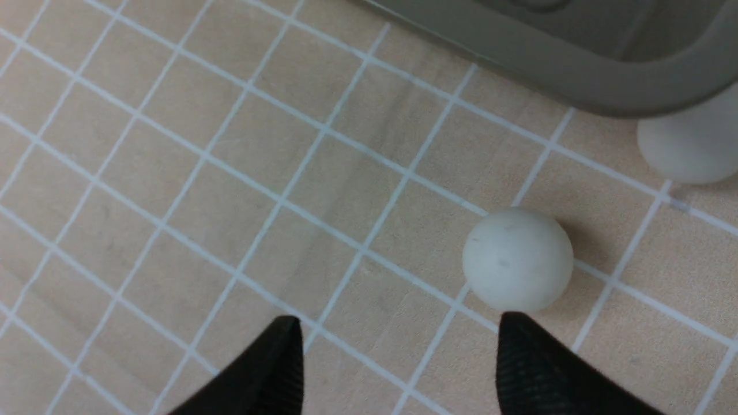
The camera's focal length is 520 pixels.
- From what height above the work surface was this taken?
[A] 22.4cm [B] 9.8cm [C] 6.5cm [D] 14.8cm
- [A]
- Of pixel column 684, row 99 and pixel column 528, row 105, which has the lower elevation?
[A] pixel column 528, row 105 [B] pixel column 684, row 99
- [A]
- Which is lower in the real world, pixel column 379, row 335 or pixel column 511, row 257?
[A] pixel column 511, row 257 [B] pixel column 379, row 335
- [B]
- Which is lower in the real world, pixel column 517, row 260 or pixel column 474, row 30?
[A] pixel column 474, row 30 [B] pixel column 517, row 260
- [B]
